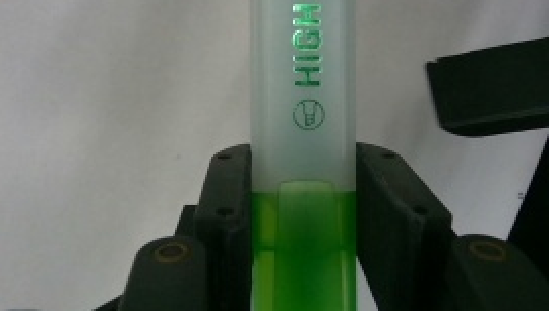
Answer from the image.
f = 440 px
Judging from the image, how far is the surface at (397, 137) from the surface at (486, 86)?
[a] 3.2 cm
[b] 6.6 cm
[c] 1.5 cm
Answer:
b
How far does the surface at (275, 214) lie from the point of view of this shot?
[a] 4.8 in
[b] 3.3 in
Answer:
b
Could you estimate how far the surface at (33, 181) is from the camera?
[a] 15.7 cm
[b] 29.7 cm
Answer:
a
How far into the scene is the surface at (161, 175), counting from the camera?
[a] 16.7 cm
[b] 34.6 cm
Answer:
a
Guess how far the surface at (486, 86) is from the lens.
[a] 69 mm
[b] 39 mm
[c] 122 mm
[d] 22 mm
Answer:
c
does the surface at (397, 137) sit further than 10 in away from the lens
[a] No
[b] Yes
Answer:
a
